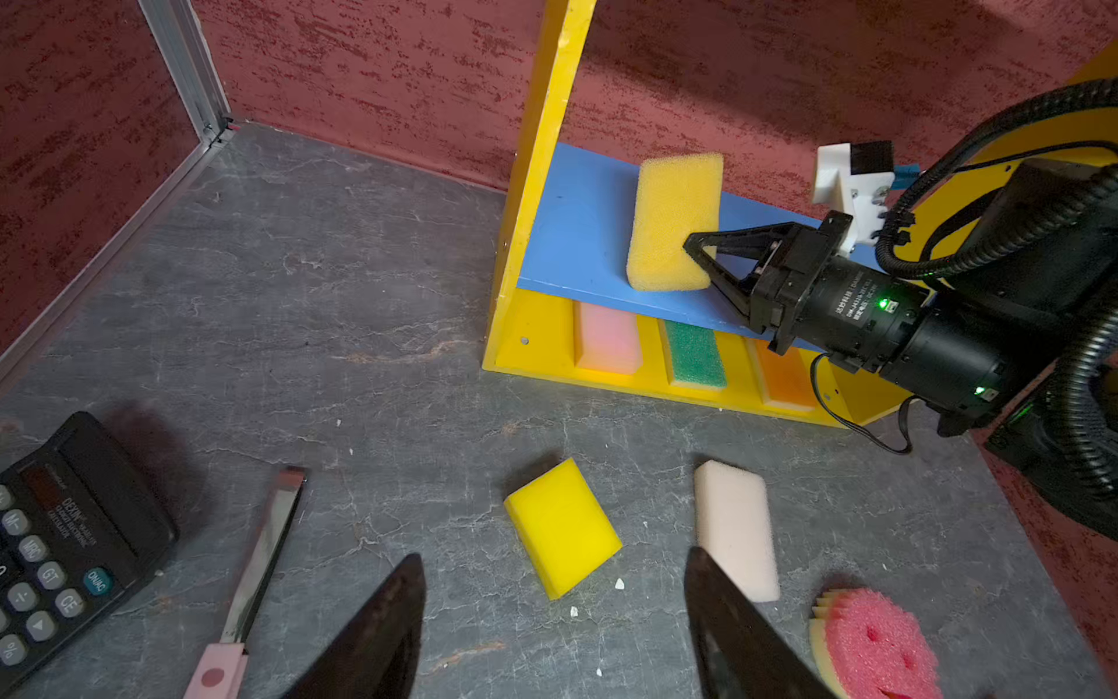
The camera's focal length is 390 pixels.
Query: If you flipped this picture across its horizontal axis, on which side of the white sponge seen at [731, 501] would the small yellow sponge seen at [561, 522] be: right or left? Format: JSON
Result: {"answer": "left"}
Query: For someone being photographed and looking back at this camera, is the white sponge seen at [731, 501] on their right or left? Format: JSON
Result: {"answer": "left"}
